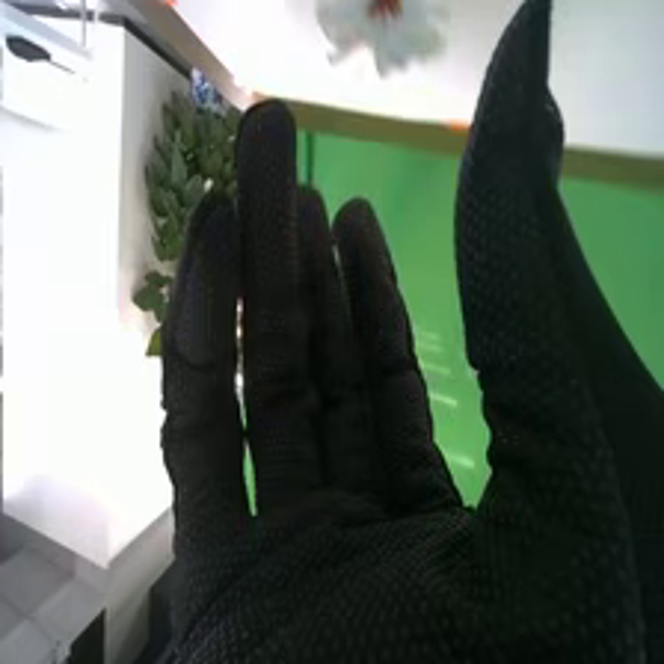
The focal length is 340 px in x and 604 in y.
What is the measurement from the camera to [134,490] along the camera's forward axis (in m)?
2.95

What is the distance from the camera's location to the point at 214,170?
8.918 feet

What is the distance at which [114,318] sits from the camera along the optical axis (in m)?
2.57

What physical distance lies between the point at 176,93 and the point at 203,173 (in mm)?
520

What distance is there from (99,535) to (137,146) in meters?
1.78

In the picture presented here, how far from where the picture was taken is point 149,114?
2.66 meters

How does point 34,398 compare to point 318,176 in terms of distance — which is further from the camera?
point 34,398

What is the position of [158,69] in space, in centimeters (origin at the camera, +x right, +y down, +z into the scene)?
(-143.1, -118.5, 269.3)

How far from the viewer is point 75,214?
2.54 meters

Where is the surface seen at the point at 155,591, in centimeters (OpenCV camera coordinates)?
(-178.6, 146.6, 330.4)

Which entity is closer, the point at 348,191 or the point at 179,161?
the point at 348,191

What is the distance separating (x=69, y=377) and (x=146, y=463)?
73.7 cm

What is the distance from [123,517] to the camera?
2.86 metres

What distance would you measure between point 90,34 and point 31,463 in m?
1.99

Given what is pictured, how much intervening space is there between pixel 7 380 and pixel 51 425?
41.7 centimetres

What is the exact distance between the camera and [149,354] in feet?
9.24

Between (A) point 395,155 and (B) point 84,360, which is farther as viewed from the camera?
(B) point 84,360

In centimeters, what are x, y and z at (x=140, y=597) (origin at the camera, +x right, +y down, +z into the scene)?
(-184.7, 143.2, 315.5)

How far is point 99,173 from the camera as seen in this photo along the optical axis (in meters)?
2.50

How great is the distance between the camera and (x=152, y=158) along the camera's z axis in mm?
2678

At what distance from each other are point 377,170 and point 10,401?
3258 millimetres
